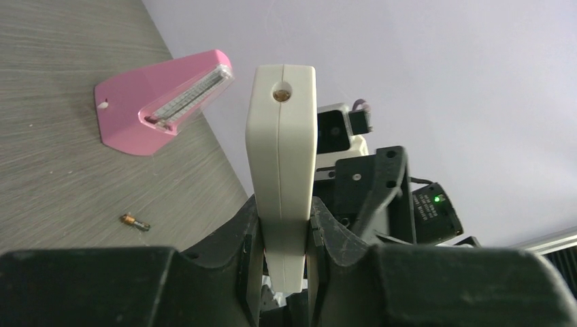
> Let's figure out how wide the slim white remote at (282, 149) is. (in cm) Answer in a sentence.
Edge to edge, the slim white remote at (282, 149) spans 1.9cm.
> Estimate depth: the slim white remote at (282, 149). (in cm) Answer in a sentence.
In camera coordinates, the slim white remote at (282, 149) has a depth of 8.3cm.
